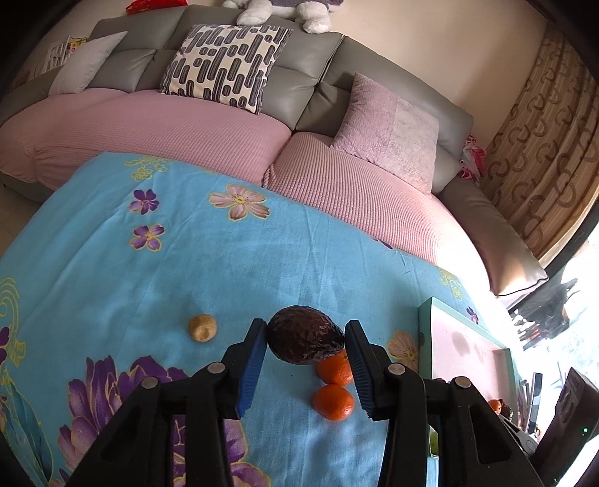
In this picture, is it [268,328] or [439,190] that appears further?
[439,190]

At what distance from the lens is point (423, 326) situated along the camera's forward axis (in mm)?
285

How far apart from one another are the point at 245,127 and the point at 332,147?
0.28m

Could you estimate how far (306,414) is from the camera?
172mm

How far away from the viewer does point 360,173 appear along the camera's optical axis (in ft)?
1.89

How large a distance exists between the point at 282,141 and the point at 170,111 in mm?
366

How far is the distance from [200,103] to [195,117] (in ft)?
0.45

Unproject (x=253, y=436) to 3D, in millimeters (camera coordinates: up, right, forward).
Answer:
(-136, -40, 142)

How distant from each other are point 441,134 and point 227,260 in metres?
1.10

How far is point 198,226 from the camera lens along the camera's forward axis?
252 mm

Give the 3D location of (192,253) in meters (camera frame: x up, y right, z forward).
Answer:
(0.012, -0.120, 0.228)

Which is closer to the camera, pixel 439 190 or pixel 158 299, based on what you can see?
pixel 158 299

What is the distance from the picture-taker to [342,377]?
18.5 cm

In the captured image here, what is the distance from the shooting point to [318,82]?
0.73 metres

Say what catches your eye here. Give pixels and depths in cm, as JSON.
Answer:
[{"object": "dark brown wrinkled fruit", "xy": [304, 339], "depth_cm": 10.5}, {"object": "blue floral cloth", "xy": [225, 262], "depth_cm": 23.9}, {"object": "small tan fruit", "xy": [202, 327], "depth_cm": 17.4}]

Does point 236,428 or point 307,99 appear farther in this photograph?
point 307,99

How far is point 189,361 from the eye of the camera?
0.532 ft

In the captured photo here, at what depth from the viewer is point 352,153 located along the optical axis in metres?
0.66
